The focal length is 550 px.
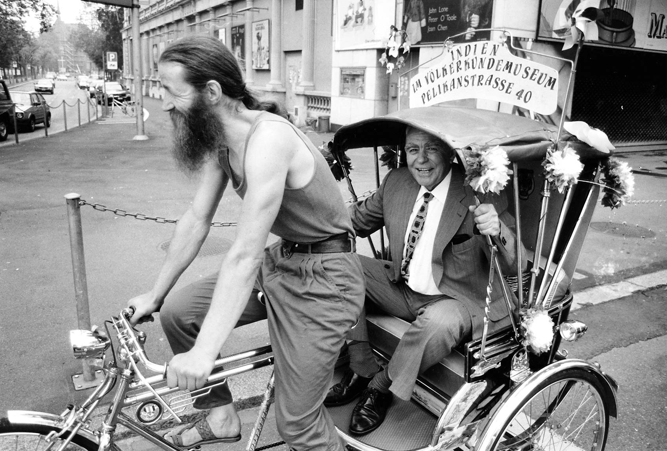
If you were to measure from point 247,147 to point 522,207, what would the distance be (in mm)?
1888

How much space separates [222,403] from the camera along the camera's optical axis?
2340 millimetres

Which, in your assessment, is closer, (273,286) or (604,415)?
(273,286)

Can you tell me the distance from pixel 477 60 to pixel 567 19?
0.52 meters

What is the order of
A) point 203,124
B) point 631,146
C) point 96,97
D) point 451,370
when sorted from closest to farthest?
point 203,124
point 451,370
point 631,146
point 96,97

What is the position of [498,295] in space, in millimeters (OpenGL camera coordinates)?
(815, -344, -2697)

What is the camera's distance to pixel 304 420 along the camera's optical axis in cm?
211

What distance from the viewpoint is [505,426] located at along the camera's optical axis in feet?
7.42

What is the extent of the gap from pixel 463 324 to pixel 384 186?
0.94 meters

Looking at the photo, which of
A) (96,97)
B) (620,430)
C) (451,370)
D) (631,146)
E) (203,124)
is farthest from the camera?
(96,97)

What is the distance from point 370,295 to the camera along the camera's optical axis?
2.93m

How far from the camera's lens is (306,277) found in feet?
7.13

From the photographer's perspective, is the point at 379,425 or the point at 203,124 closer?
the point at 203,124

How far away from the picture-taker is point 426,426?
8.95 feet

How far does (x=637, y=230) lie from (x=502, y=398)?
6.09 meters

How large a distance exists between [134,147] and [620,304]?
1305cm

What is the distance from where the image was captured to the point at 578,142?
2490 mm

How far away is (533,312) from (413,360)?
58 centimetres

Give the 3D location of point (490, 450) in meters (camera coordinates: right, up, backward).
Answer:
(0.64, -0.92, -2.24)

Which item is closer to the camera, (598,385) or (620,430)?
(598,385)

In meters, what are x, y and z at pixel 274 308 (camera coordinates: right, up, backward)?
(-0.24, -0.34, -2.24)

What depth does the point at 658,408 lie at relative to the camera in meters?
3.41

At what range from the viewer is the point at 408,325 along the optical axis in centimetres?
283
